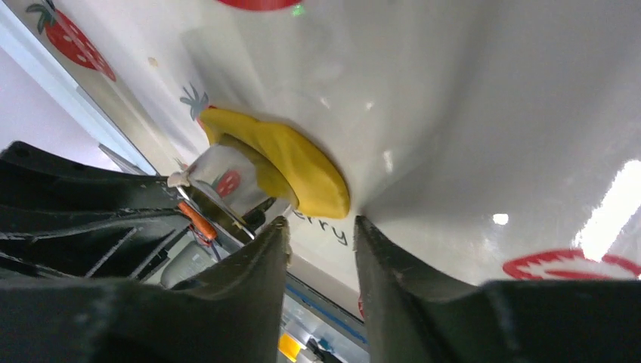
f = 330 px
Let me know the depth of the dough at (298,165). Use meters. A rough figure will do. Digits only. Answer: 0.14
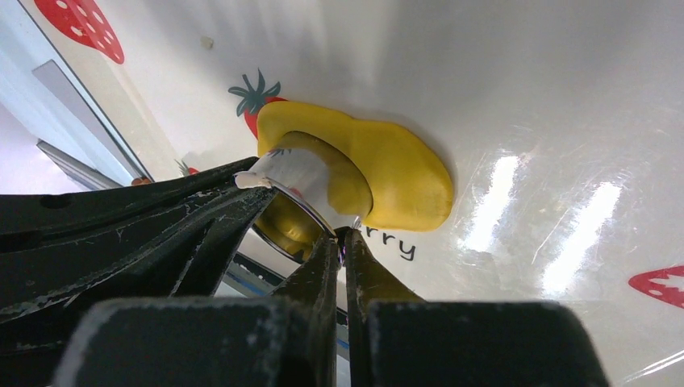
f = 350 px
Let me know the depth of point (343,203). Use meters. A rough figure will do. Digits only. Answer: 0.14
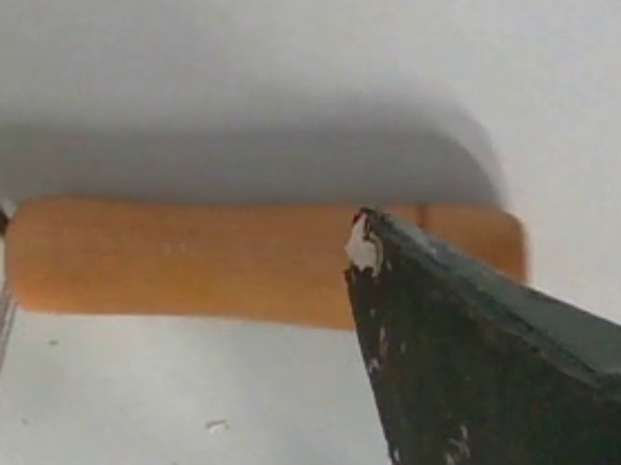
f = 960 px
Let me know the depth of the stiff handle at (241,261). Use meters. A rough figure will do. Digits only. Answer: 0.22
